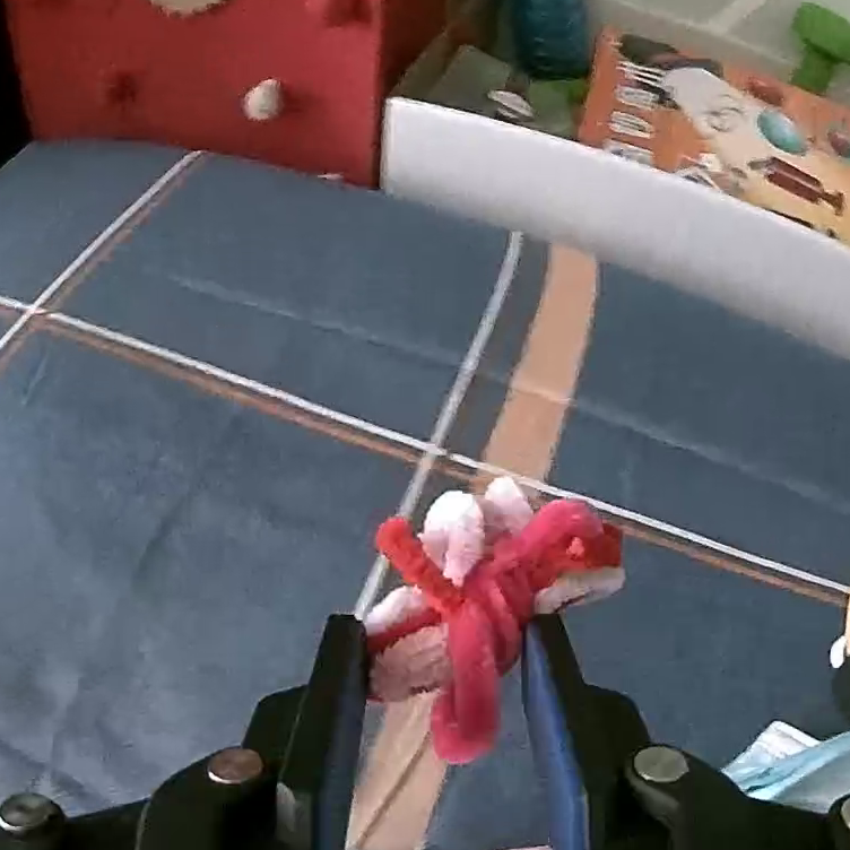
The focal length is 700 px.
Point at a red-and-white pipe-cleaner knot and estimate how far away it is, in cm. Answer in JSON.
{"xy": [486, 562], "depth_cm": 12.6}
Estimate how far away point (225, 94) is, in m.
0.398
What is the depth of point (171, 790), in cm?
7.3
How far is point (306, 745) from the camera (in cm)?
8.5
